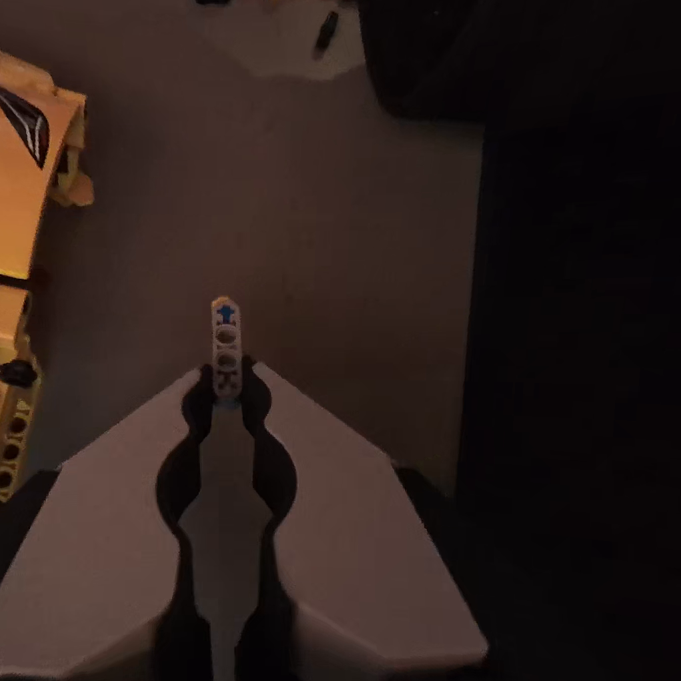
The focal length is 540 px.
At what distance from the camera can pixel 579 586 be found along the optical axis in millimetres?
170

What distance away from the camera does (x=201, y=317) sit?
179mm

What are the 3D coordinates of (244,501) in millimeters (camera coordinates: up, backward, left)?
(-53, -161, 32)

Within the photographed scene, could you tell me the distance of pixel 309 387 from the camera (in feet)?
0.605

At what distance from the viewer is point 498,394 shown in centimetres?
19.5

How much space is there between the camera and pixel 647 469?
19.2cm

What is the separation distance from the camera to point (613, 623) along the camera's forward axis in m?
0.168

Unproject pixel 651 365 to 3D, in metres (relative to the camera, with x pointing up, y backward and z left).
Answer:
(-0.013, -0.208, -0.101)

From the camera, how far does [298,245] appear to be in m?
0.203

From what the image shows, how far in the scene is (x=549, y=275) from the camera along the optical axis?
21.5cm

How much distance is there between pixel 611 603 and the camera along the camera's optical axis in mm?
170
